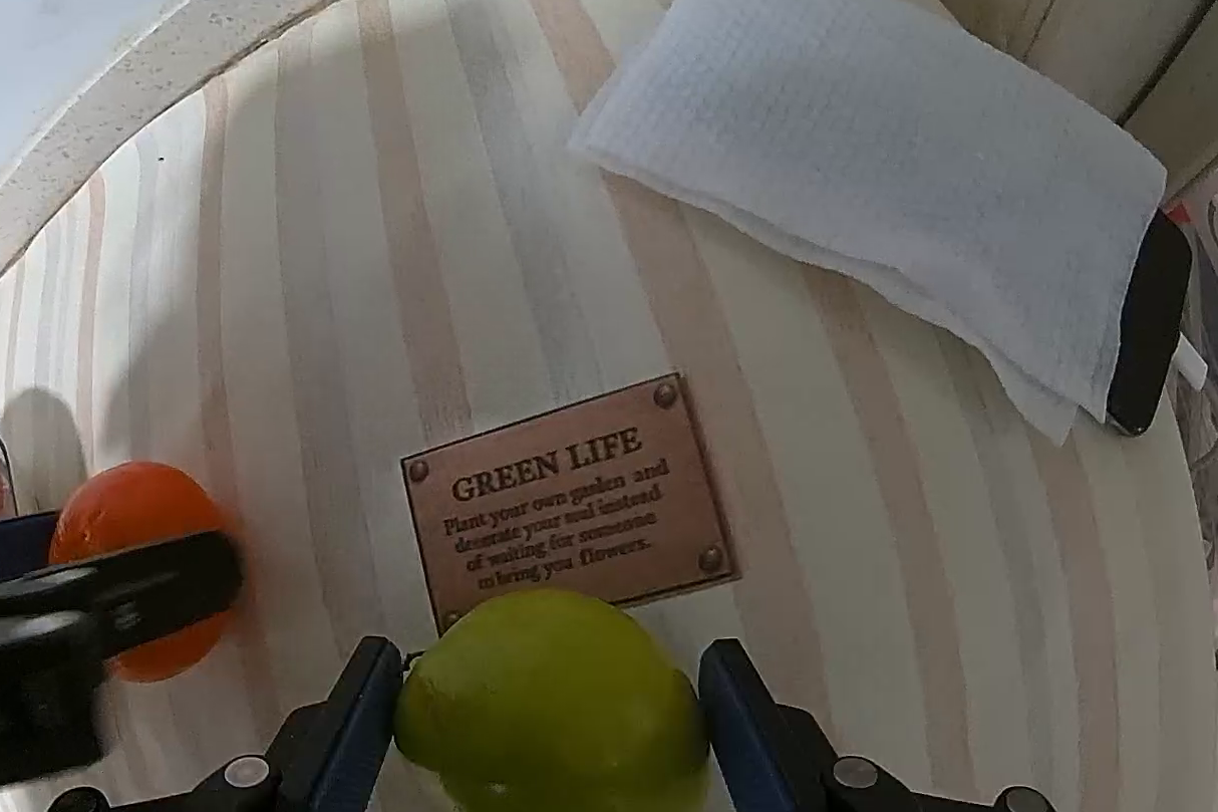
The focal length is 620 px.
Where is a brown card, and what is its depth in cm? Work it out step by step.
Location: (594, 495)
Opposite edges: (421, 555), (708, 474)
Apparent span = √((708 − 421)² + (555 − 474)²) = 298 px
Physical span ≈ 7.2 cm
Depth = focal length × physical span / apparent span = 620 × 7.2 / 298 = 15.0 cm
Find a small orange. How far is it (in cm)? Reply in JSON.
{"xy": [131, 504], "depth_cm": 13.5}
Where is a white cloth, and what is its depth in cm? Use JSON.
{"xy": [795, 101], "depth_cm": 12.2}
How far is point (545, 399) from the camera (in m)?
0.147
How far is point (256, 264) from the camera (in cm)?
17.7
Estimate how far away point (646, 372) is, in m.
0.142
